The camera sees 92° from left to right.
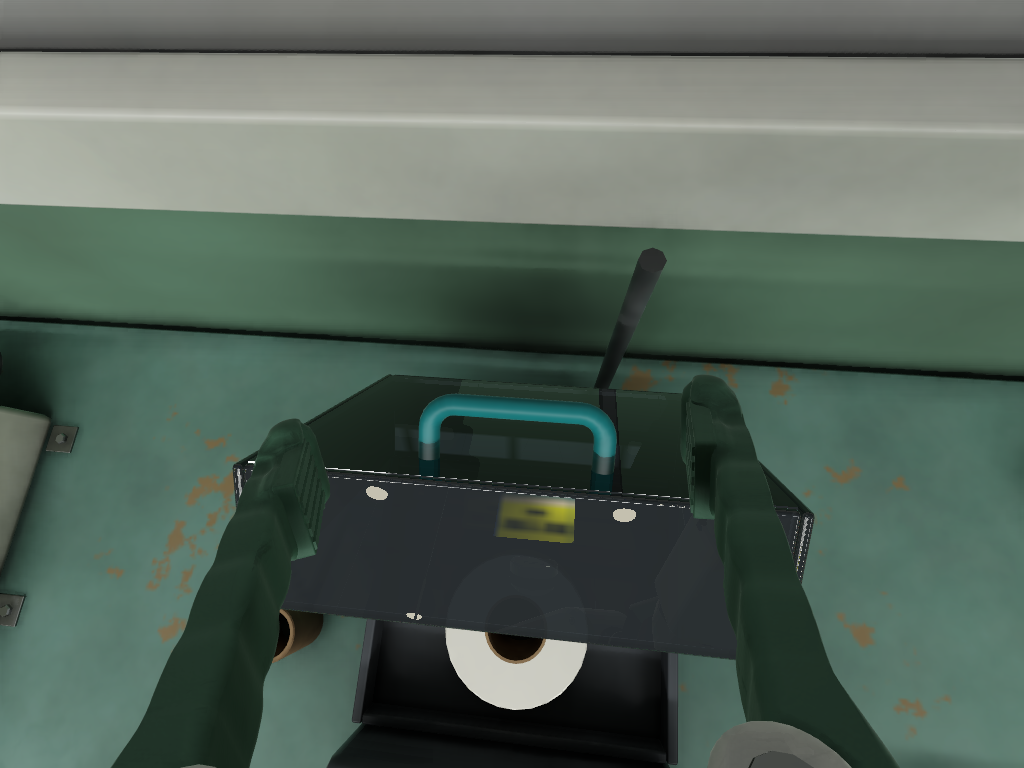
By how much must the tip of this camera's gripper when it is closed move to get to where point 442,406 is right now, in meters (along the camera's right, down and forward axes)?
(-0.026, -0.009, 0.045)

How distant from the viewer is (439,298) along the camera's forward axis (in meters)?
0.46

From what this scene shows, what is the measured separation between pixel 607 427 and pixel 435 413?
0.08m

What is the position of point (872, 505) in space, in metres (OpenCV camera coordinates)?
(0.355, 0.119, 0.488)

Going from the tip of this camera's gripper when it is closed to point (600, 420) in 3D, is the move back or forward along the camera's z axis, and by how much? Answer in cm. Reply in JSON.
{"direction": "forward", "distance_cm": 3.9}

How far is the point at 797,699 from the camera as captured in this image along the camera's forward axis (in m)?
0.07

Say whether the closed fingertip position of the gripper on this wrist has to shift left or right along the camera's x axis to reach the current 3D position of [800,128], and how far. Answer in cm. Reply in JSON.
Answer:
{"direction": "right", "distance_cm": 11.0}

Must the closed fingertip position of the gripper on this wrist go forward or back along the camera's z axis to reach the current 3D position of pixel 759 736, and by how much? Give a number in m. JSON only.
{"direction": "back", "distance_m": 0.113}

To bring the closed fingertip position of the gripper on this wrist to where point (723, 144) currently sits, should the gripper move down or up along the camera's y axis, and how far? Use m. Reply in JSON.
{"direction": "up", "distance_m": 0.111}

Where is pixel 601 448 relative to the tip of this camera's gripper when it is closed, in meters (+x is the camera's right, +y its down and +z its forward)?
(0.044, 0.009, 0.042)

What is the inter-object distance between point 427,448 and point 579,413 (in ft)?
0.23

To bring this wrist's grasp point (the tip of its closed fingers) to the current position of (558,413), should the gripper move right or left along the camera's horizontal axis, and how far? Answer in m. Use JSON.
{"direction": "right", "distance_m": 0.025}

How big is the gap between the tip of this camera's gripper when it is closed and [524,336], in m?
0.37

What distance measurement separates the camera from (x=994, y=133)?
0.577 ft

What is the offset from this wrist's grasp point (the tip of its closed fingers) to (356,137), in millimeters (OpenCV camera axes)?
(-60, -120, 29)

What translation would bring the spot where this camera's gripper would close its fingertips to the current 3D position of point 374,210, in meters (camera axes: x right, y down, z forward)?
(-0.066, -0.108, 0.078)

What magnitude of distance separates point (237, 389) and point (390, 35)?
1.542ft

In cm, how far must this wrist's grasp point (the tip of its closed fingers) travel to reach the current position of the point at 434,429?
5.7

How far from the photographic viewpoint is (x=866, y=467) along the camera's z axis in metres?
0.50

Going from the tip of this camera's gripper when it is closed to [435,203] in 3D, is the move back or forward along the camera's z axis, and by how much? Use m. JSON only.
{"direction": "forward", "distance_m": 0.068}
